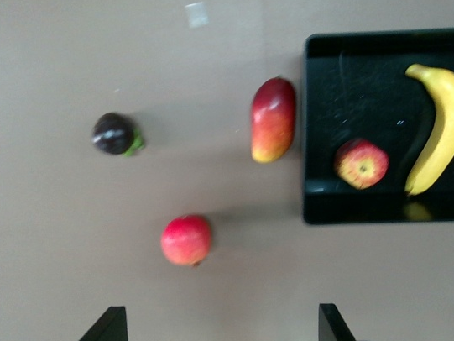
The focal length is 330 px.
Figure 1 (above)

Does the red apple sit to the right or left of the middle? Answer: right
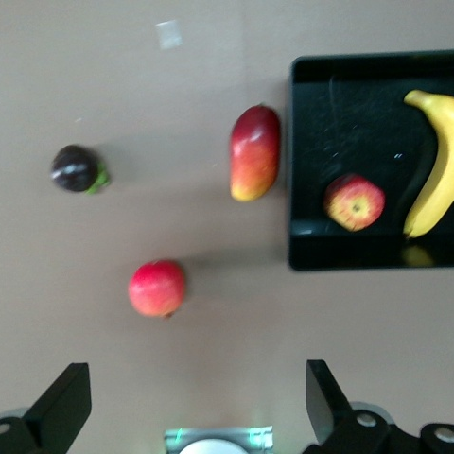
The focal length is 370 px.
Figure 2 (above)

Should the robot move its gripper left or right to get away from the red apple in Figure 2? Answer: left
